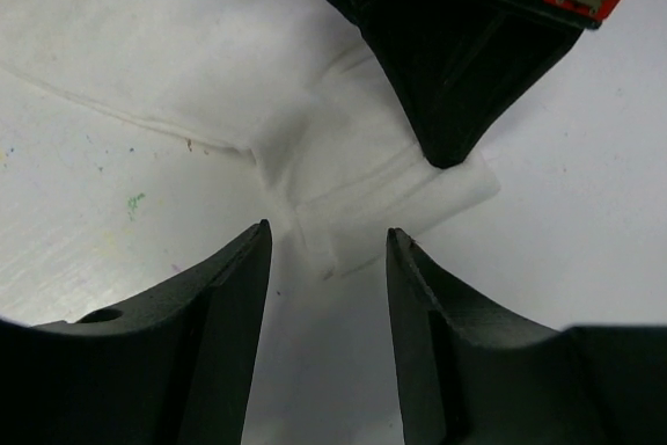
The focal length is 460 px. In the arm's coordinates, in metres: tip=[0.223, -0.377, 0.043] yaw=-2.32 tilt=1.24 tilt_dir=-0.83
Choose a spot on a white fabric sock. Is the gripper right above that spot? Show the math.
White fabric sock: at (166, 29)
Where the gripper would land: (312, 254)
Gap right in the picture ≈ -0.067 m
Gap up in the picture ≈ 0.091 m
Picture right, in the arm's axes = (cos(yaw), sin(yaw)) = (cos(-2.32), sin(-2.32)) = (-0.681, -0.732)
Picture up, in the arm's axes = (-sin(yaw), cos(yaw)) = (0.732, -0.681)
Move = gap right * picture right + gap up * picture up = -0.067 * (-0.681, -0.732) + 0.091 * (0.732, -0.681) = (0.112, -0.013) m
New position = tip + move = (0.223, -0.377) + (0.112, -0.013) = (0.335, -0.390) m
Distance to move = sqrt(0.112^2 + (-0.013)^2) = 0.113 m
Lined up (within 0.02 m)? 0.113 >= 0.02, so no
